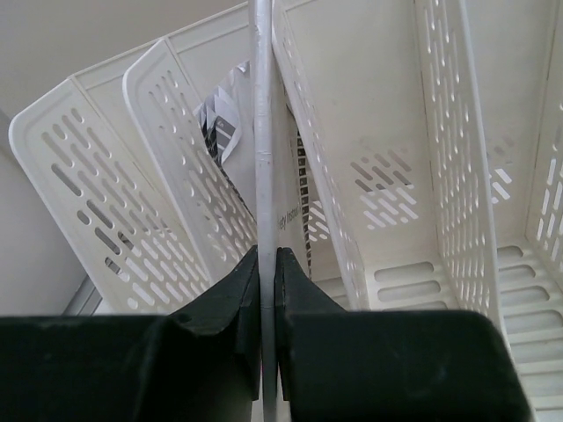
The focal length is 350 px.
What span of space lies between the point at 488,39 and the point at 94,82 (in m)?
0.272

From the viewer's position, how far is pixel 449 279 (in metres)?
0.320

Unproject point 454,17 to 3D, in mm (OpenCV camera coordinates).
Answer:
(74, -86, 148)

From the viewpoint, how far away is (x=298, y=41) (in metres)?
0.223

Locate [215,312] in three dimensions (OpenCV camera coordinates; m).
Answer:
(-0.016, 0.022, 0.078)

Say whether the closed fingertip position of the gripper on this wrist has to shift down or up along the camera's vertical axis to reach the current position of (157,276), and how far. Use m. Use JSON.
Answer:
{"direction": "down", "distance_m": 0.035}

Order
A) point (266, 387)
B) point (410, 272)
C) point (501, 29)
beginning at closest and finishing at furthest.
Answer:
point (266, 387)
point (501, 29)
point (410, 272)

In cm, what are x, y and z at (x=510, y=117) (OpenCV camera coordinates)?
(16.7, -7.3, 25.0)

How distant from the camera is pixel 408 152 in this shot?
27.9 centimetres

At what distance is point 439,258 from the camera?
34.1 centimetres

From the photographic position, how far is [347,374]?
30 mm

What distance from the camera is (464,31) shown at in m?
0.140

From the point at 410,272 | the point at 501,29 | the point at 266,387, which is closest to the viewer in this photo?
the point at 266,387

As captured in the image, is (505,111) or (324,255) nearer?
(505,111)

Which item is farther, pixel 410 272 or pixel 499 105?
pixel 410 272

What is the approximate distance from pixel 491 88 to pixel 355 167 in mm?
111

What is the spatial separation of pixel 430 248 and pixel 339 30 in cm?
22.6

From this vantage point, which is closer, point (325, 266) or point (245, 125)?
point (245, 125)

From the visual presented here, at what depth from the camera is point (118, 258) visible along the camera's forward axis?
25.2cm

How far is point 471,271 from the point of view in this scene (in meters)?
0.240

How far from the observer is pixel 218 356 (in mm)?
49

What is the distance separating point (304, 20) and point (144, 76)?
104 millimetres

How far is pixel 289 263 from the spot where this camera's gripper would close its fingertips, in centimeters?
3.3

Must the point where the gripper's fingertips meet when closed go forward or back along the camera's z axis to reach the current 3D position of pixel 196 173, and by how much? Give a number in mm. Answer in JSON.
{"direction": "forward", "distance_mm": 72}

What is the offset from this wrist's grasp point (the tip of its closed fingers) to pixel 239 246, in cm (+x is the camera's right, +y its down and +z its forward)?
(-2.7, 0.7, 10.7)

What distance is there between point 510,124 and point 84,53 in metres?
0.451

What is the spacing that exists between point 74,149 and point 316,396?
0.264 meters
